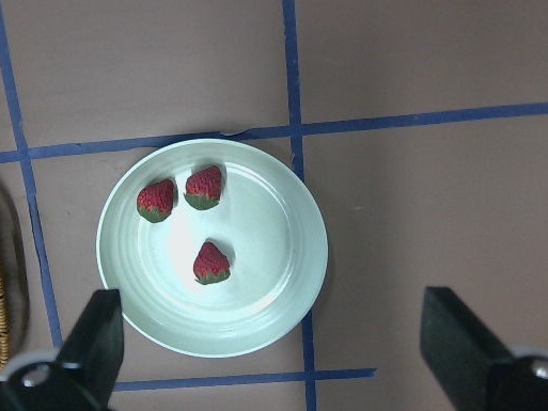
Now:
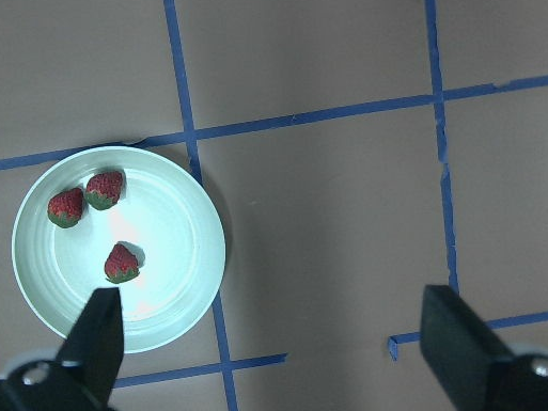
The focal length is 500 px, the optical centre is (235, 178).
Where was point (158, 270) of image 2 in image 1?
[250, 273]
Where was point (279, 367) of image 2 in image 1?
[366, 381]
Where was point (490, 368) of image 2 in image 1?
on the gripper
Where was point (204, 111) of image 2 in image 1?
[314, 104]
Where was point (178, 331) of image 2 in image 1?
[266, 338]
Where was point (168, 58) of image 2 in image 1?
[279, 40]
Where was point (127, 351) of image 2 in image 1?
[210, 356]
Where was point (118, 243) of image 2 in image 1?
[207, 242]
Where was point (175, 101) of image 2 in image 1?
[283, 91]
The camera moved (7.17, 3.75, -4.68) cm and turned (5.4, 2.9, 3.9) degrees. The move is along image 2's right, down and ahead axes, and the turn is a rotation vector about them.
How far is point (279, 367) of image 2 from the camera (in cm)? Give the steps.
In image 1: (366, 381)
Lens distortion: small
With the camera's turn undone = (366, 381) rotated by (-5.4, -2.9, -3.9) degrees = (360, 426)
Shift in x = 360 - 279 = 81 px
Pixels from centre = 360 - 235 = 125 px
Depth = (focal length * move right - pixels from centre * move ahead) / shift = (500 * 7.17 - 125 * (-4.68)) / 81 = (3585 - (-585)) / 81 = 4170 / 81 = 51.5 cm
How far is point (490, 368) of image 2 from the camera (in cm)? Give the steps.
In image 1: it moves with the camera, so can't triangulate
Depth by eye ~ 10.7 cm
